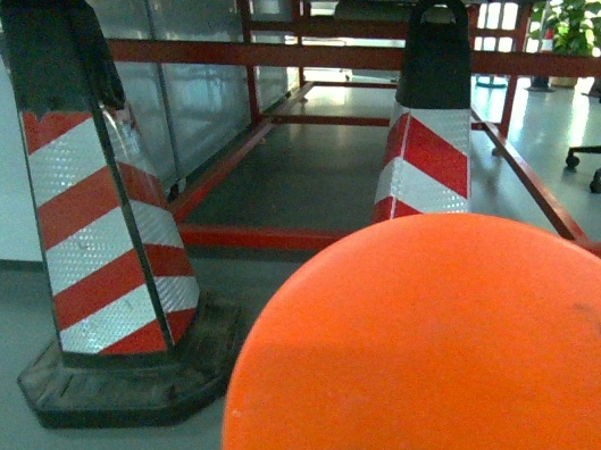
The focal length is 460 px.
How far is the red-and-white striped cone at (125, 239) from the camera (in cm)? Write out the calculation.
Physical size: about 55.9 cm
Edge pixels: (117, 78), (135, 424)
Size in the image = sqrt((135 - 117)^2 + (424 - 78)^2) = 346 px
Distance = focal length * physical size / size in the image = 460 * 55.9 / 346 = 74.3 cm
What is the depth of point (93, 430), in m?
0.79
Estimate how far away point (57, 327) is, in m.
0.76
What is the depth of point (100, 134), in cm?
65.2
